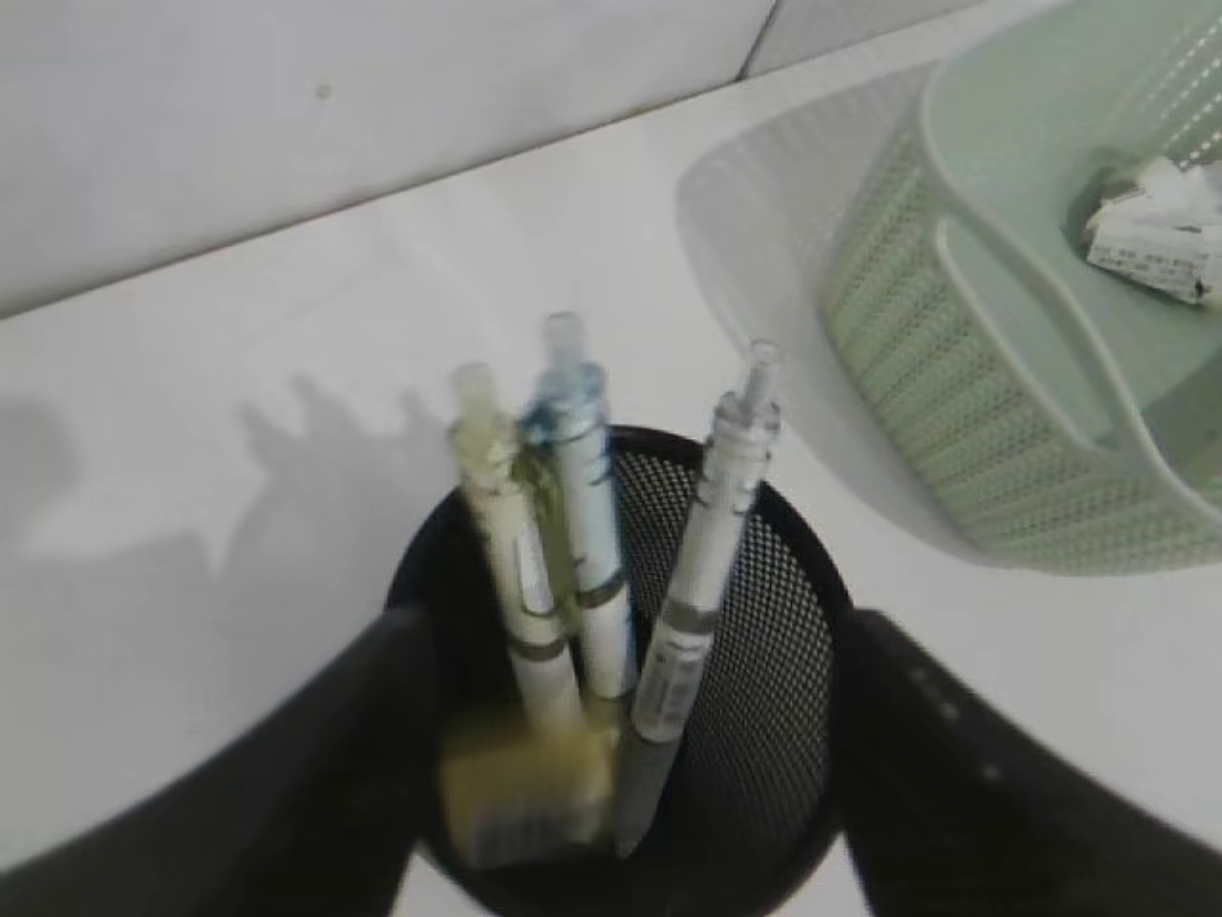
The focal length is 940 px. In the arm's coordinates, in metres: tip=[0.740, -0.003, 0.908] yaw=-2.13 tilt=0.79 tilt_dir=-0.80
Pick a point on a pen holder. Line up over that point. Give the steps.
Pen holder: at (745, 826)
Spot straight below the gripper: (562, 731)
Gap right in the picture ≈ 0.034 m
Gap up in the picture ≈ -0.014 m
Picture right, in the arm's axes = (cos(yaw), sin(yaw)) = (cos(-2.13), sin(-2.13)) = (-0.531, -0.848)
Picture up, in the arm's axes = (-sin(yaw), cos(yaw)) = (0.848, -0.531)
Move = gap right × picture right + gap up × picture up = 0.034 × (-0.531, -0.848) + (-0.014) × (0.848, -0.531) = (-0.030, -0.021) m
Target = tip + move = (0.740, -0.003) + (-0.030, -0.021) = (0.710, -0.024) m
Length of the move = √((-0.030)² + (-0.021)²) = 0.037 m
Lined up already (within 0.02 m)? 0.037 ≥ 0.02, so no
